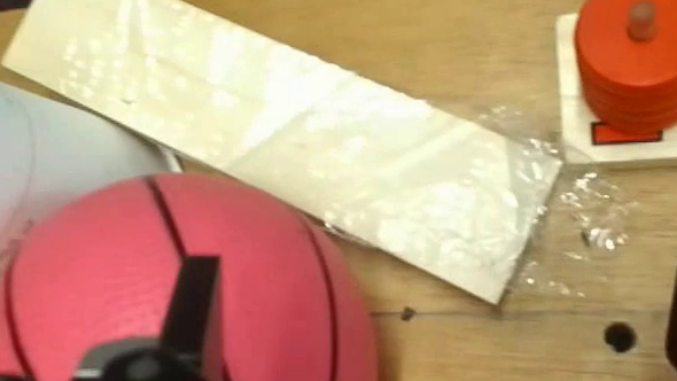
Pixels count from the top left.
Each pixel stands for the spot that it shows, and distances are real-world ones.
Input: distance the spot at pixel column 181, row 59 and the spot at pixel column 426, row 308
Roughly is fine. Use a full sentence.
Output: A straight line from the spot at pixel column 181, row 59 to the spot at pixel column 426, row 308 would be 5 inches long.
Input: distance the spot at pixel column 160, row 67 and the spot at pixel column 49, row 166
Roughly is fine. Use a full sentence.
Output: A straight line from the spot at pixel column 160, row 67 to the spot at pixel column 49, row 166 would be 3 inches long.
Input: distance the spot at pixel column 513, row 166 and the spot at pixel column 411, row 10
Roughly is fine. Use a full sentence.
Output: A straight line from the spot at pixel column 513, row 166 to the spot at pixel column 411, row 10 would be 3 inches long.
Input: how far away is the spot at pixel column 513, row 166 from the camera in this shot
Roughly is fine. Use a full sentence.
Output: The camera sees the spot at pixel column 513, row 166 at a depth of 11 inches.
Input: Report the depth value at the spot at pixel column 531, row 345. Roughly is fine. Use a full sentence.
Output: Measured from the camera, the spot at pixel column 531, row 345 is 11 inches away.
